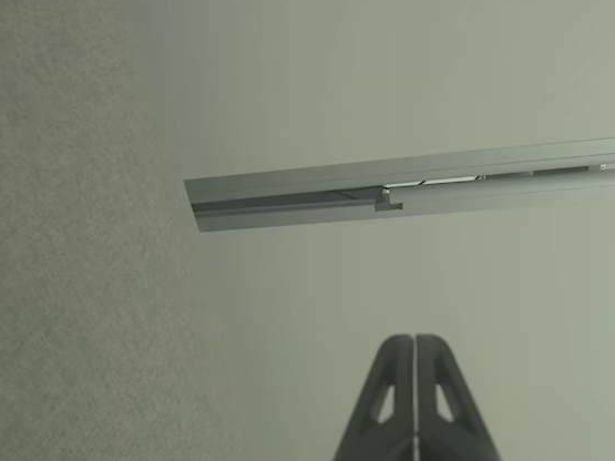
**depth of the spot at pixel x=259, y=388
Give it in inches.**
about 31.8 inches

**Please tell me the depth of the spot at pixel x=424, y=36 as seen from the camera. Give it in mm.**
about 611 millimetres

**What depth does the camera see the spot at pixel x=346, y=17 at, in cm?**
about 61.8 centimetres

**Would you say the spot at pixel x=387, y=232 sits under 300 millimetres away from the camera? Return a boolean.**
false

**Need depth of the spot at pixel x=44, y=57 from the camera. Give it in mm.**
about 262 millimetres

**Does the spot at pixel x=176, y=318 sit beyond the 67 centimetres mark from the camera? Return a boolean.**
false

